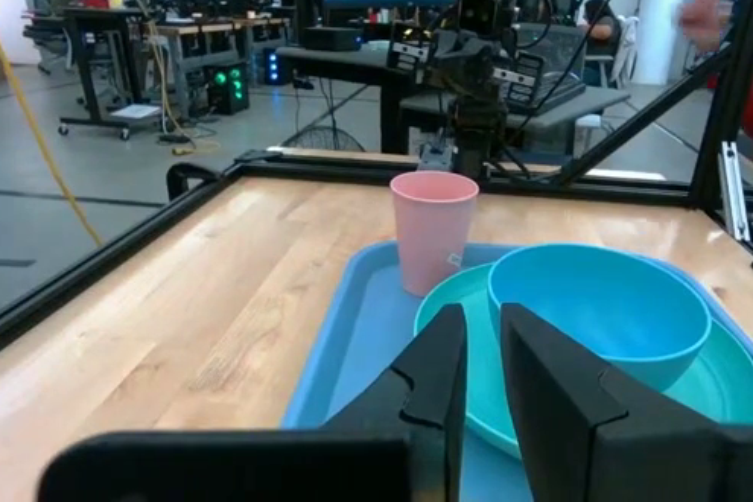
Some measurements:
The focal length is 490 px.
<question>What is the projected distance from the fingertips to the pink cup at (446, 207) along the approach direction?</question>
<answer>30.9cm</answer>
